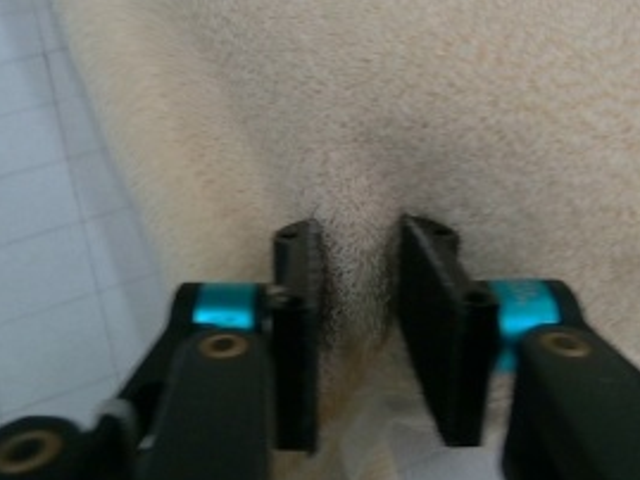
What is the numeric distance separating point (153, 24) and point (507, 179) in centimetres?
9.9

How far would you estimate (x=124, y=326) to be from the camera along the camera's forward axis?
111 mm

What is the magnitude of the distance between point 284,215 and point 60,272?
5.3 cm

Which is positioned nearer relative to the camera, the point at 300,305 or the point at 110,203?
the point at 300,305

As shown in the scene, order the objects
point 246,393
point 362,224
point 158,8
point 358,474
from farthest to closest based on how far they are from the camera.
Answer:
point 158,8 → point 362,224 → point 358,474 → point 246,393

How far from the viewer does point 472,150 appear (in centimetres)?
12.3

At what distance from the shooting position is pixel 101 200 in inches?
4.89

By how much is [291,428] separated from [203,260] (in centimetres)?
3.8

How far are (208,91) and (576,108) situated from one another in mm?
94

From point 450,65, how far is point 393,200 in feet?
0.167

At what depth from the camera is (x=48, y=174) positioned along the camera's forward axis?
0.416 ft

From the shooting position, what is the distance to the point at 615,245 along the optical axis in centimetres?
10.9

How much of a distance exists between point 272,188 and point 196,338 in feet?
0.164

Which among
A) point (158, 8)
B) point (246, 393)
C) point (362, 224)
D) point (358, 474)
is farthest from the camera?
point (158, 8)

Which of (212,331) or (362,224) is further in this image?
(362,224)

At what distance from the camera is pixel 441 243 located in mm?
93

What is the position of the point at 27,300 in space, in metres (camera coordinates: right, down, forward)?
(-0.065, 0.013, 0.112)

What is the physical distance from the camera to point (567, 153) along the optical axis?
0.124m

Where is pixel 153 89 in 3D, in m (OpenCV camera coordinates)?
(-0.040, -0.036, 0.123)

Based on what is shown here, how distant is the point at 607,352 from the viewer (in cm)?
6.9

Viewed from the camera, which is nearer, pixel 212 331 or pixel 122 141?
pixel 212 331

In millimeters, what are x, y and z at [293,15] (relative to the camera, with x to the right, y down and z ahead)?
(-8, -65, 149)

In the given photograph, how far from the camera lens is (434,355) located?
3.26 inches
